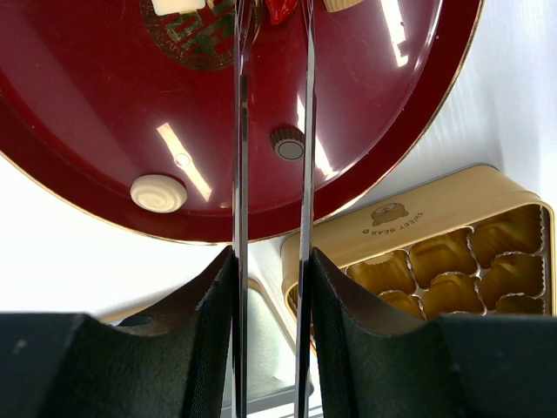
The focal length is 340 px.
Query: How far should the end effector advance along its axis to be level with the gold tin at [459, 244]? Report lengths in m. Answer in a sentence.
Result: Along the tool axis, the gold tin sits beyond the tool tip by 0.057 m.
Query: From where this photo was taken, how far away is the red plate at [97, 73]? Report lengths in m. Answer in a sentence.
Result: In this image, the depth of the red plate is roughly 0.210 m.
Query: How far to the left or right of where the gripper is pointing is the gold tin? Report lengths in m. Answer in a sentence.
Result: The lateral offset of the gold tin from the gripper fingertips is 0.135 m right.
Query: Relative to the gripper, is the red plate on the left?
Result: yes
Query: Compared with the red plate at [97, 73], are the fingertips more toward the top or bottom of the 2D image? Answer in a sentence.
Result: The fingertips are nearer the bottom of the 2D image than the red plate at [97, 73].
